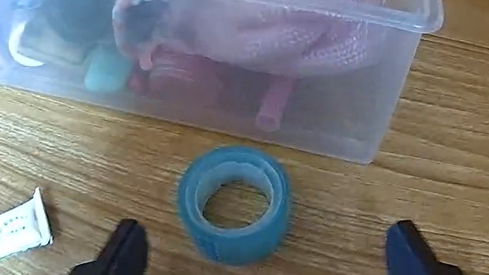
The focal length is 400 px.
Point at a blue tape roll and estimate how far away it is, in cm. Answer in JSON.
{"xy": [248, 244], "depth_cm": 12.3}
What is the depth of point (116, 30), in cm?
13.4
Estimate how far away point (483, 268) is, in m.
0.124
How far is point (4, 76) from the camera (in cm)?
18.7
